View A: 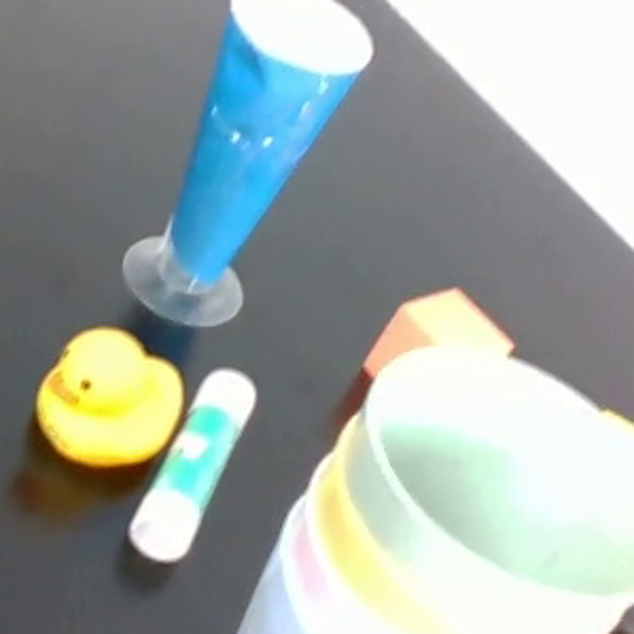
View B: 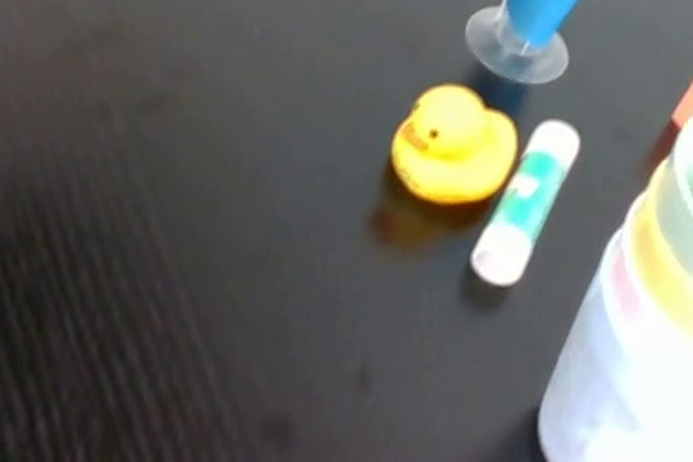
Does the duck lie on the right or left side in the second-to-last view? left
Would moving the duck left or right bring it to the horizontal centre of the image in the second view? left
